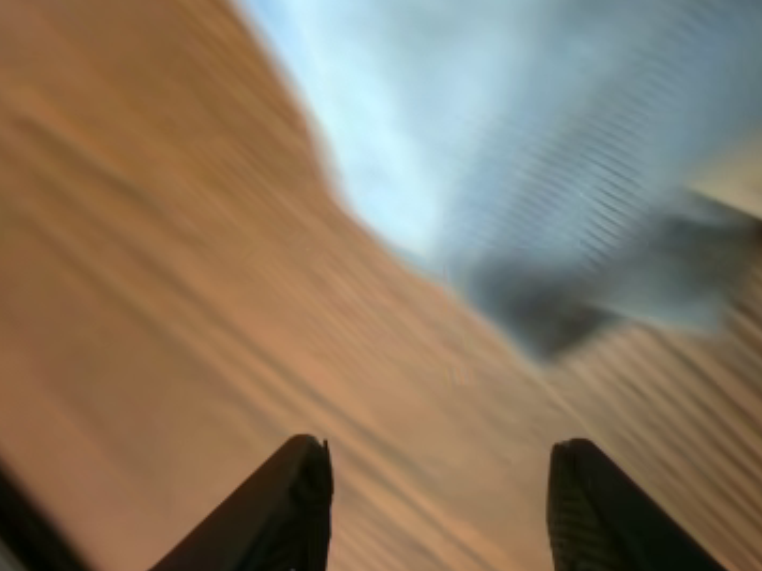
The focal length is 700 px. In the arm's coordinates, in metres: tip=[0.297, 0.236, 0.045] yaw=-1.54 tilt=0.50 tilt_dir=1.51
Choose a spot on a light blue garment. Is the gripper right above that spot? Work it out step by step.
Light blue garment: at (551, 9)
Where the gripper would land: (563, 310)
Gap right in the image ≈ -0.006 m
Gap up in the image ≈ 0.056 m
Image right, in the arm's axes = (cos(yaw), sin(yaw)) = (cos(-1.54), sin(-1.54)) = (0.031, -1.000)
Image up, in the arm's axes = (-sin(yaw), cos(yaw)) = (1.000, 0.031)
Move = gap right * image right + gap up * image up = -0.006 * (0.031, -1.000) + 0.056 * (1.000, 0.031) = (0.056, 0.008) m
Goal = tip + move = (0.297, 0.236) + (0.056, 0.008) = (0.353, 0.244) m
Length of the move = sqrt(0.056^2 + 0.008^2) = 0.057 m
Lined up (within 0.02 m)? 0.057 >= 0.02, so no
